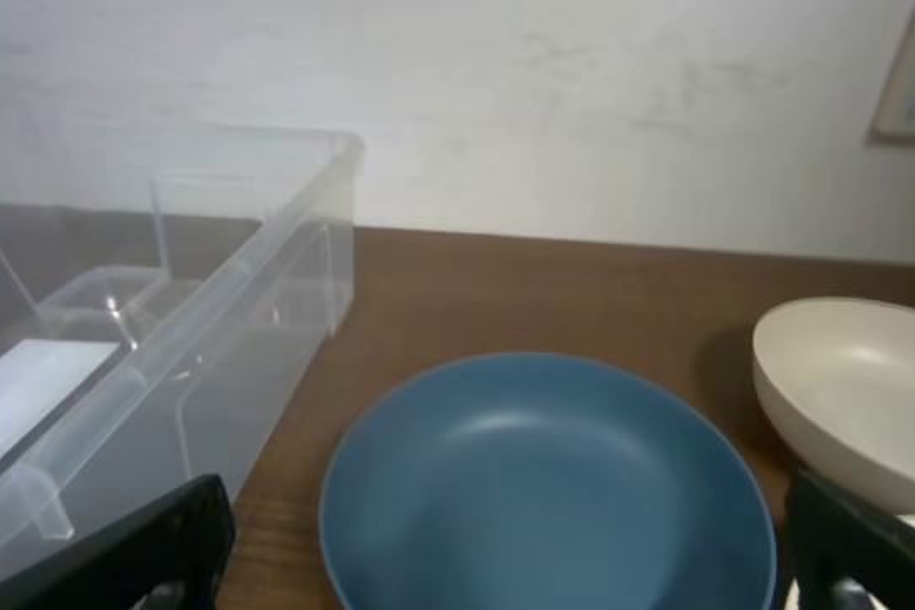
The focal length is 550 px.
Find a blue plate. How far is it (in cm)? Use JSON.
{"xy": [541, 483], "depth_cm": 31.4}
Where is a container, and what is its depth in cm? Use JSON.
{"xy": [212, 305], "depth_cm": 21.8}
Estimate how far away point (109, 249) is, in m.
0.459
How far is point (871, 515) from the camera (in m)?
0.073
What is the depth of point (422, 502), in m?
0.298
